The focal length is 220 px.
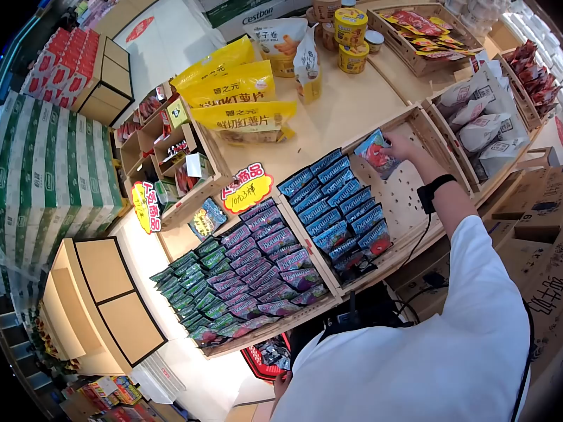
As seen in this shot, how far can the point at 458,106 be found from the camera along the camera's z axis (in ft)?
1.731

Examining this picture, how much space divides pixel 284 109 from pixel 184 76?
1.336ft

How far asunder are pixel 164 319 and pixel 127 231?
32.64 inches

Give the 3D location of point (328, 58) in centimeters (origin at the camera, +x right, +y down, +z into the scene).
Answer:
(18.6, -63.3, 71.8)

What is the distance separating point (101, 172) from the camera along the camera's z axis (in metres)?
1.270

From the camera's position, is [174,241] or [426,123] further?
[174,241]

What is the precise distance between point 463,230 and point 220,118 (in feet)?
2.227

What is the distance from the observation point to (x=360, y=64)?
2.122 feet

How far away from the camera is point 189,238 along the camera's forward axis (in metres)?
0.804

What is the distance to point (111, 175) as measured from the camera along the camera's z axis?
1398 millimetres

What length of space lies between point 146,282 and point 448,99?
2.249 m

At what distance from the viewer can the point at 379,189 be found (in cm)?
69.2

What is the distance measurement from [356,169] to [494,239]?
23.89 inches

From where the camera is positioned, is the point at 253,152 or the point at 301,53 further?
the point at 253,152

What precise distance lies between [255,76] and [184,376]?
7.693ft

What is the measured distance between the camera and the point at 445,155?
583mm

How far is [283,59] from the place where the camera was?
0.644 meters

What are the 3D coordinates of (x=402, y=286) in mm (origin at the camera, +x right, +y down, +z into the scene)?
(487, 310, 742)

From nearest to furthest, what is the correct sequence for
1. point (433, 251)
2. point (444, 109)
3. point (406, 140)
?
1. point (406, 140)
2. point (444, 109)
3. point (433, 251)

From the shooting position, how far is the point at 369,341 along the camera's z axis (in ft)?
1.092

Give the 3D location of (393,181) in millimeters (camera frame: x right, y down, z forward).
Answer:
(390, -104, 677)

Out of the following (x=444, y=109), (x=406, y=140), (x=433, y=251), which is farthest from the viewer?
(x=433, y=251)
